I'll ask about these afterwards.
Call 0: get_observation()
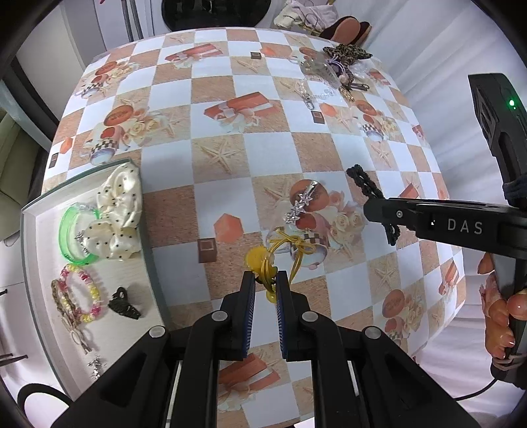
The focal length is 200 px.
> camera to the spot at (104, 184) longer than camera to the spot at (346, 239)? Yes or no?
no
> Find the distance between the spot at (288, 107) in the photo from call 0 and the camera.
268 millimeters
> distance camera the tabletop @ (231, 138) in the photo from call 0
238 millimeters
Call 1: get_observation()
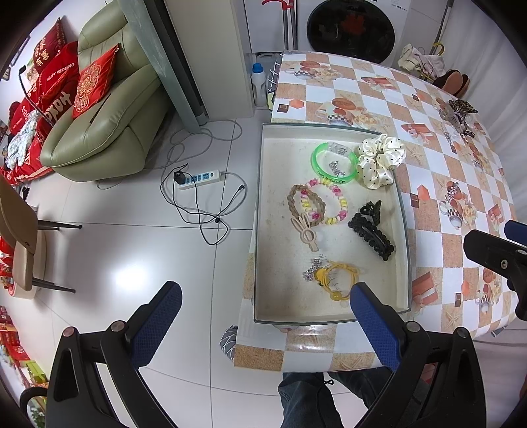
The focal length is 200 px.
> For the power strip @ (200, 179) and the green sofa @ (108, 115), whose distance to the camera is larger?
the power strip
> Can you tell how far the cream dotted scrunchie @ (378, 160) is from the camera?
268 millimeters
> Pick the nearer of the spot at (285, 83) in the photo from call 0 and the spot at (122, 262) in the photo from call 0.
the spot at (122, 262) in the photo from call 0
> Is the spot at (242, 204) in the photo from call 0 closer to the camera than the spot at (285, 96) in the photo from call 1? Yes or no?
yes
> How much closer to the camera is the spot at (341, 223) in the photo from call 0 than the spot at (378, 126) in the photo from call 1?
87 millimeters
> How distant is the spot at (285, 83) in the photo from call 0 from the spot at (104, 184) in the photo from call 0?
304 millimeters
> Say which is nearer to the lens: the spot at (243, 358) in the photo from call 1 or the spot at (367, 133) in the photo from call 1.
the spot at (243, 358) in the photo from call 1
